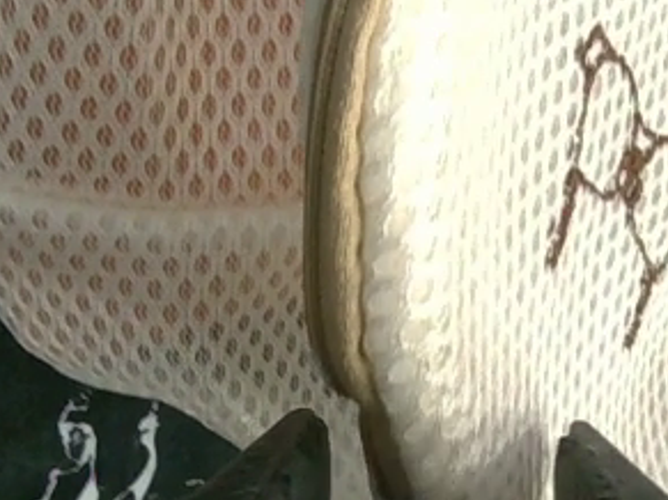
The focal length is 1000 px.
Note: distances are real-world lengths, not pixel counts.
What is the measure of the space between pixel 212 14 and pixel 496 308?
0.065 metres

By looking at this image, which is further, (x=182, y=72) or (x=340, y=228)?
(x=182, y=72)

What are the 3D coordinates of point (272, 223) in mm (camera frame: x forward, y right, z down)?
(165, -9, -4)

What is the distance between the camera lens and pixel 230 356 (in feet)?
0.560

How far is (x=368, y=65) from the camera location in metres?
0.113

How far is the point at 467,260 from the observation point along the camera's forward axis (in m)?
0.129

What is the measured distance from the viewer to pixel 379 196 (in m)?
0.116

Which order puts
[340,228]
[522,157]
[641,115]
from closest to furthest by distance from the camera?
[340,228]
[522,157]
[641,115]

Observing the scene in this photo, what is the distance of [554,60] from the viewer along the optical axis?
141mm

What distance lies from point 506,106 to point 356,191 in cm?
2.9

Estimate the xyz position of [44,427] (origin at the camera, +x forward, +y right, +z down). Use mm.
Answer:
(255, -71, 45)

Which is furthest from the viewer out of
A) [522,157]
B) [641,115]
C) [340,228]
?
[641,115]

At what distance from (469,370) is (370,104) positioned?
3.9 cm

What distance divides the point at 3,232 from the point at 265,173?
46mm

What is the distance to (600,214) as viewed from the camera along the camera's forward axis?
155mm

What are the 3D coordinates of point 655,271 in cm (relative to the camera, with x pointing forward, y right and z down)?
(16.9, 5.6, 0.4)

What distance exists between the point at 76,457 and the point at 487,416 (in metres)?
0.162

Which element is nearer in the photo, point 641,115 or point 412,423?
point 412,423

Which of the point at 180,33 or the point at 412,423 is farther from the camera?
the point at 180,33

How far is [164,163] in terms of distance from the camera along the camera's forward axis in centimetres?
16.6

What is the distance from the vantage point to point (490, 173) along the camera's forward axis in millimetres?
132

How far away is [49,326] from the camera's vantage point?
0.591ft
